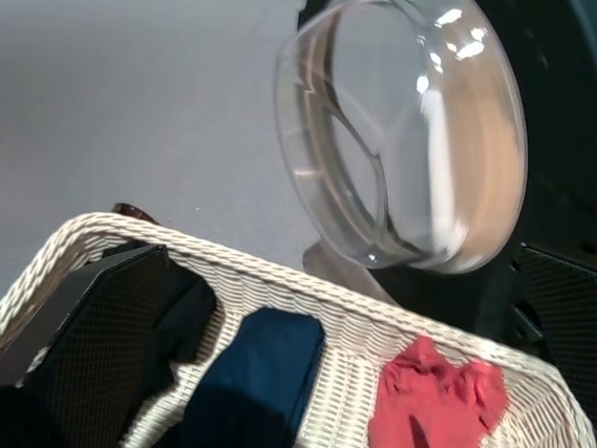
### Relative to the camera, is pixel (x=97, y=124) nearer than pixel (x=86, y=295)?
Nope.

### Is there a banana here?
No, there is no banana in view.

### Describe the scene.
A pale woven basket holds several pieces of fabric, including navy, black and red ones. Above it is a clear, rounded, see-through object in front of a plain grey surface. Dark gripper parts show at the left and right edges.

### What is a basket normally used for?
It is normally used for holding and carrying things such as laundry.

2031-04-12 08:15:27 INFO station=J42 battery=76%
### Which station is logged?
The logged station is J42.

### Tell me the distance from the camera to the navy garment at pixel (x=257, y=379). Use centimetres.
30.7 cm.

